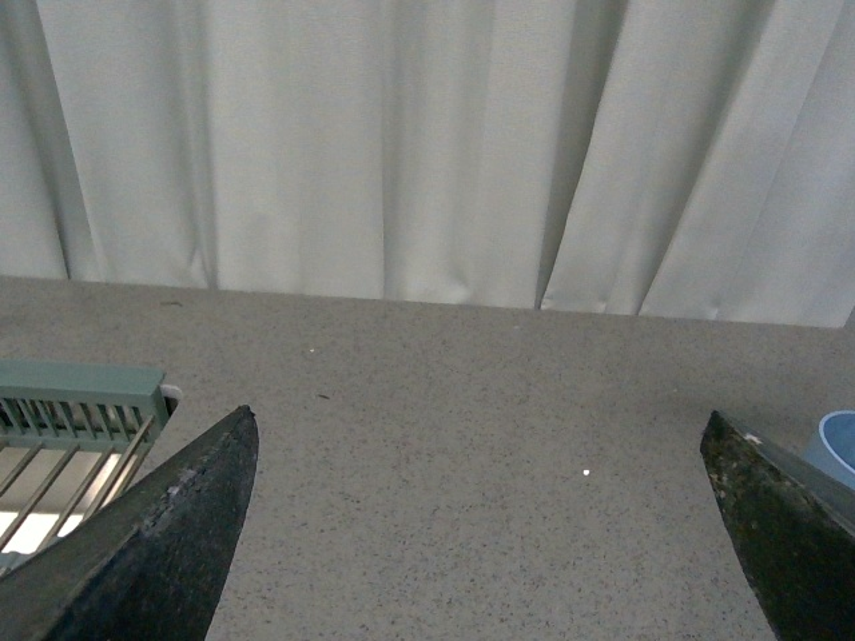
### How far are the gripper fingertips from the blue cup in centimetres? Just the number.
35.9

